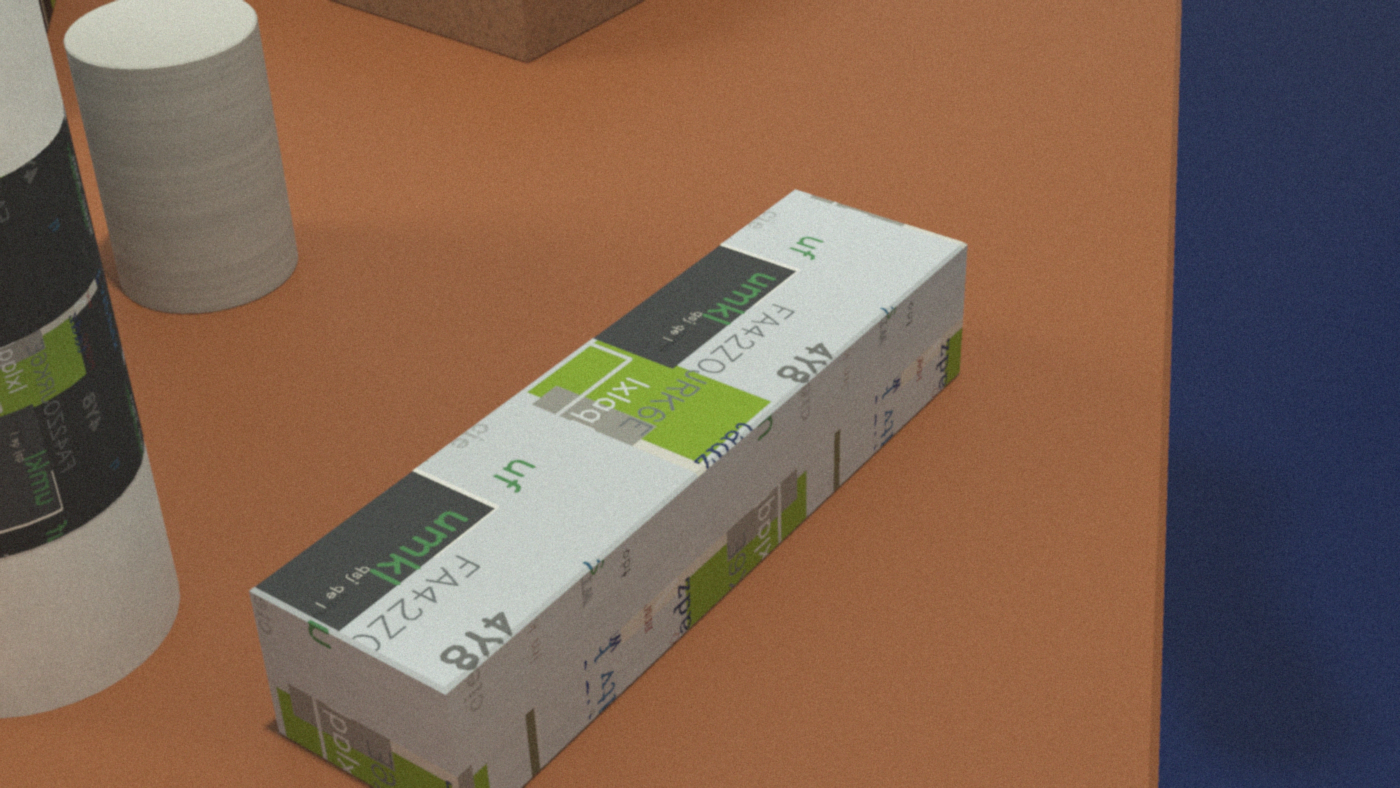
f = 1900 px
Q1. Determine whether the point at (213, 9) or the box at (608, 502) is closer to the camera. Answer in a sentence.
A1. The box at (608, 502) is nearer.

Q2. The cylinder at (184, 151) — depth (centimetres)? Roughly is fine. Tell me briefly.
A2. Roughly 48 cm.

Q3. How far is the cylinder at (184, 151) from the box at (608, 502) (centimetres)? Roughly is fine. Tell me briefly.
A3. Close to 18 cm.

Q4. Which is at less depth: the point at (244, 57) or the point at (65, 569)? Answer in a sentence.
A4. I'd say the point at (65, 569).

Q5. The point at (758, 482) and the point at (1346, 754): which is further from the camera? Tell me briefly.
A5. The point at (1346, 754), I'd say.

